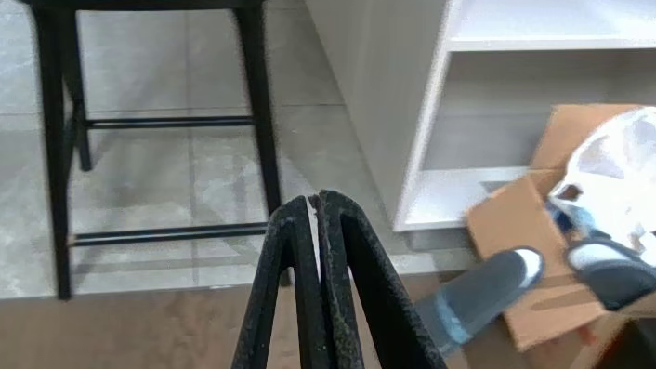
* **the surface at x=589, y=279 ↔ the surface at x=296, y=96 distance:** 0.943 m
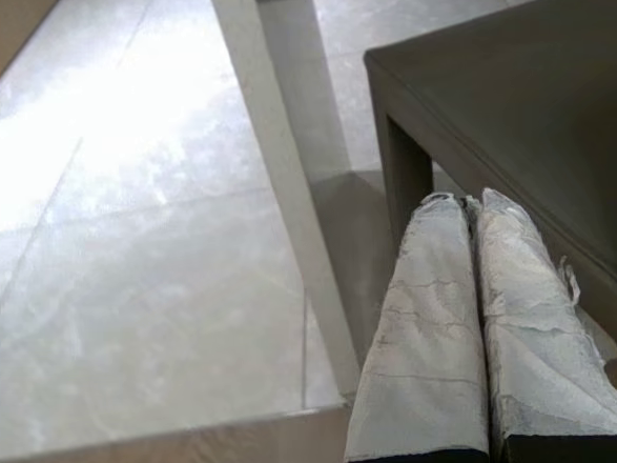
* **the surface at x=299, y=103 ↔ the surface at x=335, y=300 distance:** 0.256 m
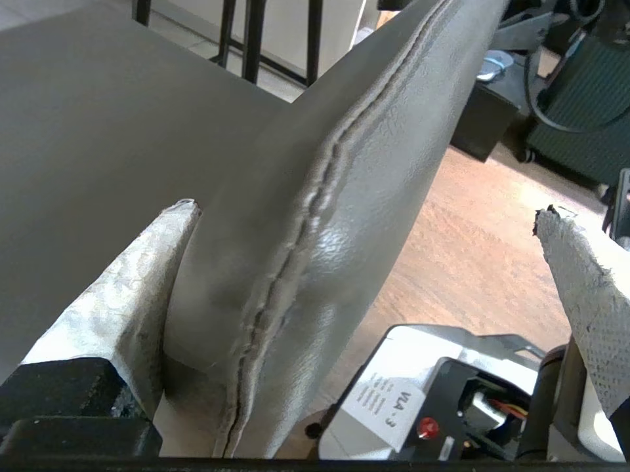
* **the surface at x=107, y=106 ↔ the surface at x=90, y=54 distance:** 0.068 m
